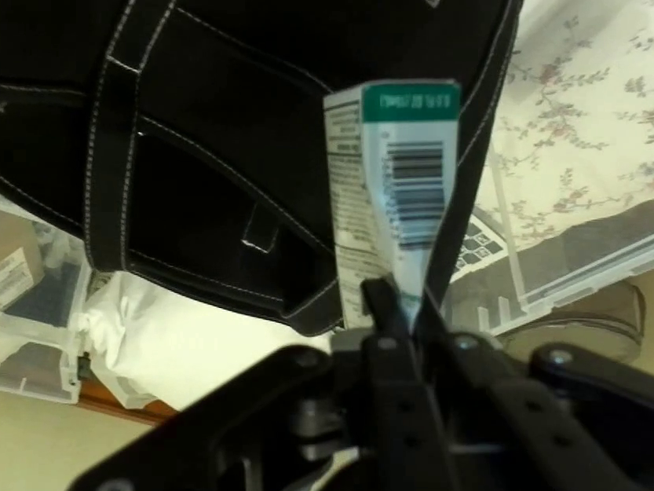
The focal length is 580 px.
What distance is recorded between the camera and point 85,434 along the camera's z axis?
157.1cm

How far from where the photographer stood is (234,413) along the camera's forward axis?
0.330 feet

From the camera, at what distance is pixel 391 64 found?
0.381m

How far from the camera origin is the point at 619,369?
4.69 inches

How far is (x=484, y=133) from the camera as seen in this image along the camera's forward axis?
0.435 meters

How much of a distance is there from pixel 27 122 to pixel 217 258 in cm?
16.9

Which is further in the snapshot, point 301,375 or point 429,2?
point 429,2

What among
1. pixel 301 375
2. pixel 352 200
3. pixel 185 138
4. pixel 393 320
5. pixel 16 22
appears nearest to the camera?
pixel 301 375

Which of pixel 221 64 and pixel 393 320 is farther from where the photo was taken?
pixel 221 64

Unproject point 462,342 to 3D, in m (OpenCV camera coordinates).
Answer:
(0.030, 0.021, 0.129)

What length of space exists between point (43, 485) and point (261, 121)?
1.492 m

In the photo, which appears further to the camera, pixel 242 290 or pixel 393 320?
pixel 242 290

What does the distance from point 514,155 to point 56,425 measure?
141.0cm

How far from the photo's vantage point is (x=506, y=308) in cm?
53.4

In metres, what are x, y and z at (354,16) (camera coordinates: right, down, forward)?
(0.017, -0.146, 0.368)

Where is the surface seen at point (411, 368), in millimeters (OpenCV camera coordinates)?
(17, 25, 117)

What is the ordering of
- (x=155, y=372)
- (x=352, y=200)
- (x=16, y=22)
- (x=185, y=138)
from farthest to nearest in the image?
1. (x=155, y=372)
2. (x=185, y=138)
3. (x=16, y=22)
4. (x=352, y=200)

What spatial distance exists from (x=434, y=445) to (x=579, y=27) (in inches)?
21.80

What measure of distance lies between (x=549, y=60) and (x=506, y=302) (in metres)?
0.244

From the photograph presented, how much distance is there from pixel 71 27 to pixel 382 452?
0.336 m

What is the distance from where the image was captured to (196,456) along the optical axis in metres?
0.090

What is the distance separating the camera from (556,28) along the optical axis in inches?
21.65

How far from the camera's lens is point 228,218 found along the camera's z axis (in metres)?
0.463
